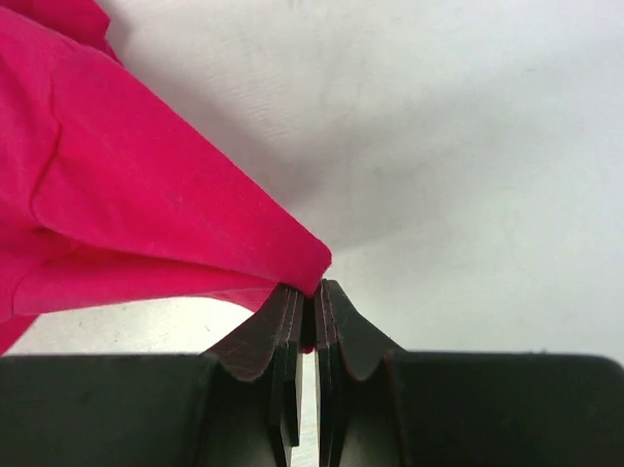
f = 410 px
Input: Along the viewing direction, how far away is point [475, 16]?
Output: 27.1 centimeters
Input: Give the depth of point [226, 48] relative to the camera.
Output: 27.1 centimeters
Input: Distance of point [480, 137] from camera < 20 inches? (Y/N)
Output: Y
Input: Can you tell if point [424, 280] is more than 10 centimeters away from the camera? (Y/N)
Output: Y
